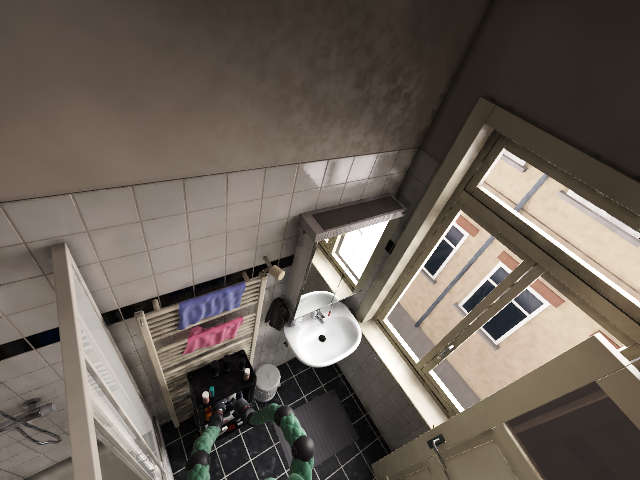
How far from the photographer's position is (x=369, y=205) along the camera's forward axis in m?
1.653

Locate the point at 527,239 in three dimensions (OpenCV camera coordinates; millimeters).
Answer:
(951, -2, 1404)

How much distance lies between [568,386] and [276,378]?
199.9 centimetres

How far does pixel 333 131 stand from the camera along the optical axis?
1242 millimetres

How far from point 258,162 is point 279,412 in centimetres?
119.8

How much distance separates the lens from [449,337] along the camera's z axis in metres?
1.931

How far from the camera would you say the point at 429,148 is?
159.9 centimetres

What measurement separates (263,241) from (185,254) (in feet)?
1.181

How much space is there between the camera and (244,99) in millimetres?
954

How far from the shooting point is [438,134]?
1.537 metres

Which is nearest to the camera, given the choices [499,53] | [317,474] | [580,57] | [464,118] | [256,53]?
[256,53]

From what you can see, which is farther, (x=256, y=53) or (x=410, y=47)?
(x=410, y=47)

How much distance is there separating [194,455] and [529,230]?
178.5 centimetres

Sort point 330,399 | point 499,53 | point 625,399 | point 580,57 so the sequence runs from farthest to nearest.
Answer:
1. point 330,399
2. point 499,53
3. point 580,57
4. point 625,399

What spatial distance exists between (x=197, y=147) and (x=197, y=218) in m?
0.297

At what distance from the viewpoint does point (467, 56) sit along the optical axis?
1.334m

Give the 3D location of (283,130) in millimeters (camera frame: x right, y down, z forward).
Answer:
(-132, -397, 1110)

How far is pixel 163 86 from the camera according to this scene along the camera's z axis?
0.812 meters

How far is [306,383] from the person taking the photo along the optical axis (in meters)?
2.832

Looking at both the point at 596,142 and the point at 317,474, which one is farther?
the point at 317,474

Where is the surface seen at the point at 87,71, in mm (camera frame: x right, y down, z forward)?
(-538, -390, 709)

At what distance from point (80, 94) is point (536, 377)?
172.2 centimetres
